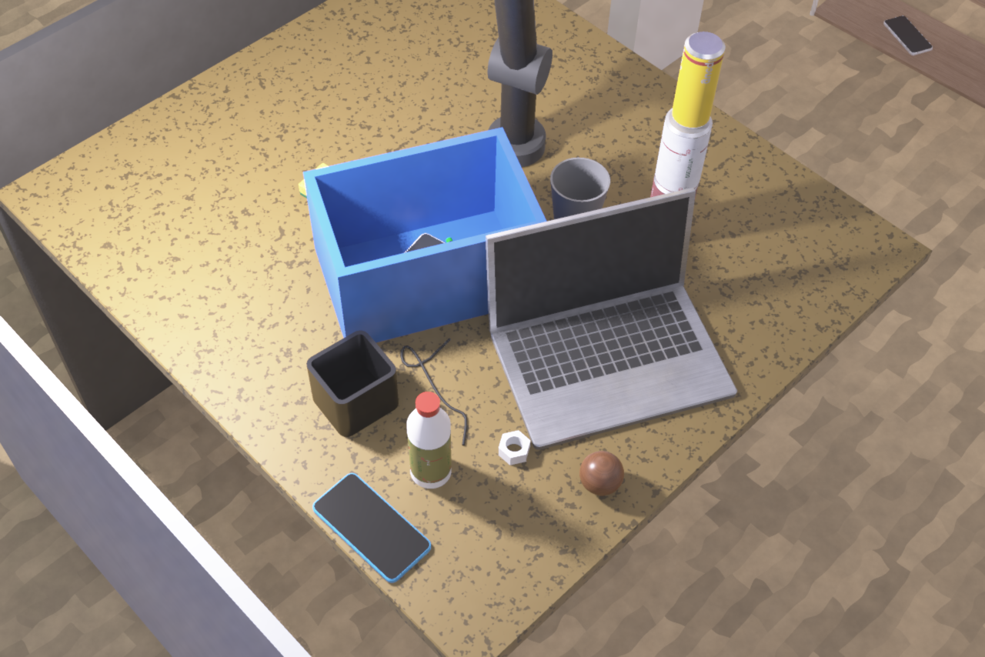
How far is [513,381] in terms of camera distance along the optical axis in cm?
173.5

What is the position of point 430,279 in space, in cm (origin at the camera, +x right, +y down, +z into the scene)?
(-8.6, -6.8, 170.9)

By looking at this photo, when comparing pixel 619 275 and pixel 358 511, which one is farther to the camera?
pixel 619 275

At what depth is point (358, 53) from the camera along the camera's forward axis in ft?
7.042

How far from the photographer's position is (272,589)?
2.339 meters

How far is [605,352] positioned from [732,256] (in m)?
0.283

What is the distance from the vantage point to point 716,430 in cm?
170.8

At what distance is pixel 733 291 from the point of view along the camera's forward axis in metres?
1.853

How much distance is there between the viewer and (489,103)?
207.9cm

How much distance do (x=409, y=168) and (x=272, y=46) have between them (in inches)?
20.32

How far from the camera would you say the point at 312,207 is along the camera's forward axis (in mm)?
1753

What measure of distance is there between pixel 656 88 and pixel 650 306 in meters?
0.482

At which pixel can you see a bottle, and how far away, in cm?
(429, 442), 154.9 cm

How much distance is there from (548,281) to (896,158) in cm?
162.1

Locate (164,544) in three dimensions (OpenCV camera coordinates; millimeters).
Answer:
(-387, 254, 1446)

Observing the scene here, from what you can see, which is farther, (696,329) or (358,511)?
(696,329)

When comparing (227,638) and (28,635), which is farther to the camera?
(28,635)

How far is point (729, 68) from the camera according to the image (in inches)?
126.58
